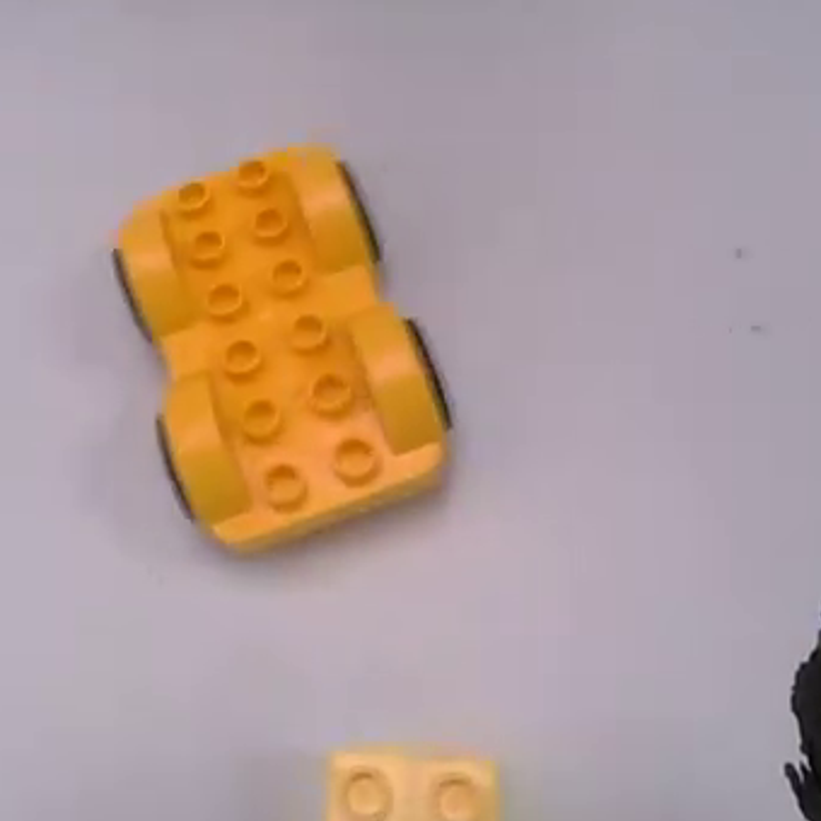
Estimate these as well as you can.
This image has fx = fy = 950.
For the next grasp on the block seen at (411, 814), shift left or shift right?
(A) right
(B) left
(A)
From the tips of the fingers, how far forward along the approach axis is the block seen at (411, 814)?
(A) 1.1 centimetres
(B) 0.6 centimetres
(C) 2.2 centimetres
(D) 4.2 centimetres
(D)
